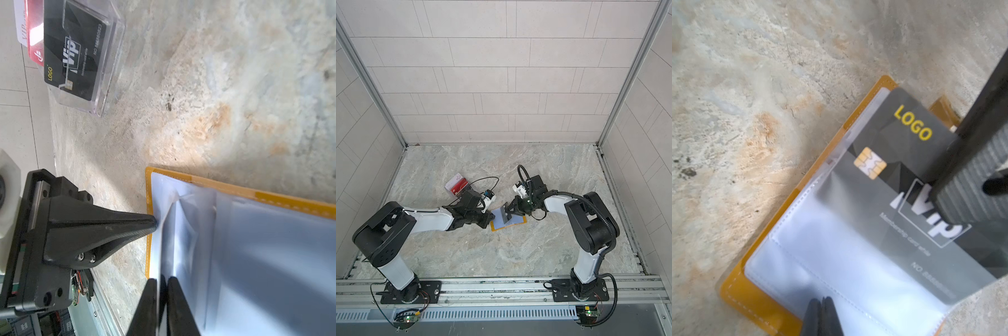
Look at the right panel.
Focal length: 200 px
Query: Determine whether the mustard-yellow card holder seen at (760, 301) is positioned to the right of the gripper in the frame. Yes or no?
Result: No
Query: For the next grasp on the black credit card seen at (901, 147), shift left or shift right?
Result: Right
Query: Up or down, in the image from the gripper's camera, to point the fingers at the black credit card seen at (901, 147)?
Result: Up
